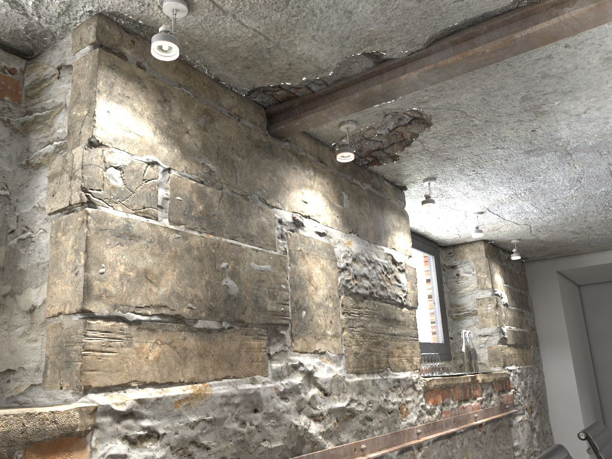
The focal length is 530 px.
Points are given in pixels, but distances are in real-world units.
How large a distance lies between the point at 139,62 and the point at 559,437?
5.16 metres

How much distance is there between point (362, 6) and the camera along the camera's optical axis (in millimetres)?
1555

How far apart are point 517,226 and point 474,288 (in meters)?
0.65

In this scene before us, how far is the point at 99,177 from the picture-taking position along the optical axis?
140cm

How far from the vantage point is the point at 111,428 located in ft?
4.20

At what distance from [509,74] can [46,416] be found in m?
1.83

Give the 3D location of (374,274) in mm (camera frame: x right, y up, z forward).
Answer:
(333, -220, 2578)

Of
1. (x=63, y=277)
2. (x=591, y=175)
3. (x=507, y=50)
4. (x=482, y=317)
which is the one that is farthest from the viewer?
(x=482, y=317)

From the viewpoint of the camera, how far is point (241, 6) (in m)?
1.53

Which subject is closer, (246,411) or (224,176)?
(246,411)

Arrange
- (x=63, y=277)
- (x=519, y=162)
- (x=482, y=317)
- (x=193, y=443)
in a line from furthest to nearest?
(x=482, y=317) → (x=519, y=162) → (x=193, y=443) → (x=63, y=277)

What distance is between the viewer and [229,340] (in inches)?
66.4

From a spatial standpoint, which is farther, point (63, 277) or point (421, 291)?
point (421, 291)

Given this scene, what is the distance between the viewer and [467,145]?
8.43ft

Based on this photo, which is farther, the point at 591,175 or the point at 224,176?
the point at 591,175

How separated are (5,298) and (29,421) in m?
0.50

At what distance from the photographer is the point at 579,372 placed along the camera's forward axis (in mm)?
5320

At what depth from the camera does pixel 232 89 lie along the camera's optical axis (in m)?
1.97

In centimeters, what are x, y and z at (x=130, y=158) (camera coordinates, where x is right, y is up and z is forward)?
(-50, 20, 150)

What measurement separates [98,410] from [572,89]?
2.01 meters

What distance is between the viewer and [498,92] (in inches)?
82.0

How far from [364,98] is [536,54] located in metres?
0.61

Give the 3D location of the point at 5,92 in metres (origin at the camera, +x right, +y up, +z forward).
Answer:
(-0.93, 0.42, 1.63)
